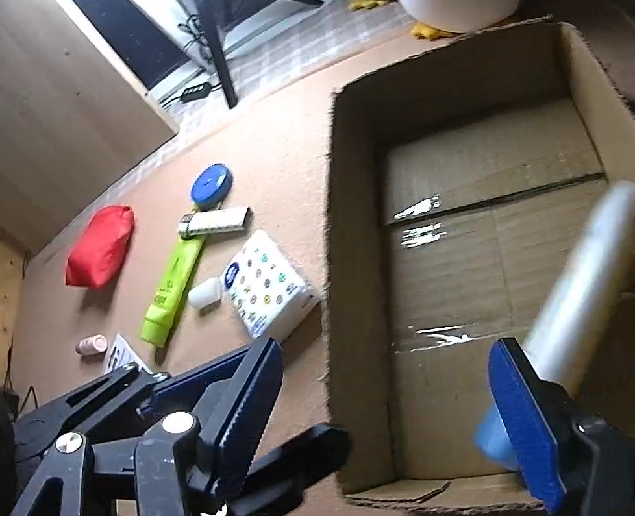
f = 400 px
Operator: Camera-to-spot at pixel (x=482, y=232) range? I need it in centimeters. Write numbers in words.
Robot: Twenty-three centimetres.
Operator: Camera-to-spot at pixel (x=576, y=54) range? I need it in centimeters. Write numbers in words.
Robot: Nineteen centimetres.
Operator: Camera-to-spot at pixel (x=208, y=350) range? I need it in centimeters. Write numbers in words.
Robot: Thirty-three centimetres.
Operator: Camera-to-spot at pixel (x=593, y=62) range? I need it in centimeters. Write numbers in words.
Robot: Seventeen centimetres.
Operator: Camera-to-spot at pixel (x=327, y=472) range? I need it in centimeters. Write numbers in words.
Robot: Twelve centimetres.
Operator: Camera-to-spot at pixel (x=67, y=313) range? I need it in centimeters. Write numbers in words.
Robot: Fifty-four centimetres.
Operator: Estimate the real-world distance between the spot at pixel (x=629, y=358) and the spot at pixel (x=208, y=350). I need it in centimeters. Write numbers in words.
Robot: Thirty-one centimetres.
